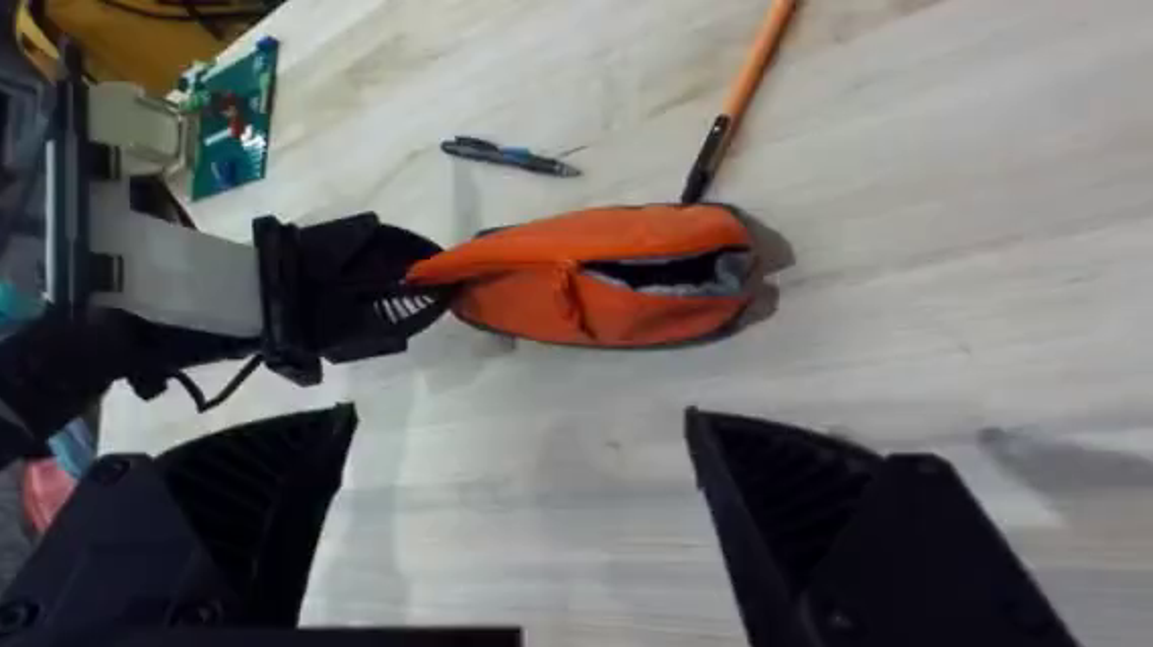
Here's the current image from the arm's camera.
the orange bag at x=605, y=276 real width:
7.6 cm
